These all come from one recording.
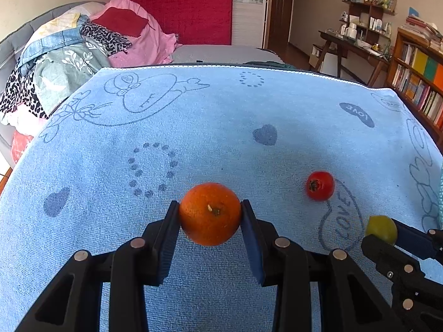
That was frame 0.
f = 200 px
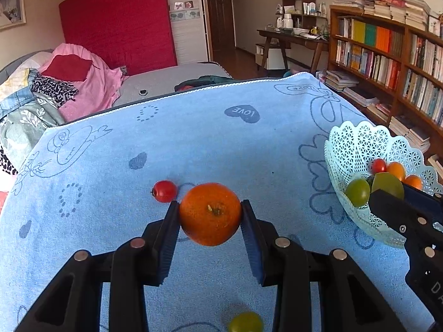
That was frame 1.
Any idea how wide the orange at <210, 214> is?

Approx. 3.6 cm

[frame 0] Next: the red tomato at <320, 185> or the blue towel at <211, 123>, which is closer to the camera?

The red tomato

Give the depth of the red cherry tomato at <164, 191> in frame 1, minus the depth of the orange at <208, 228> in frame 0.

12.7 cm

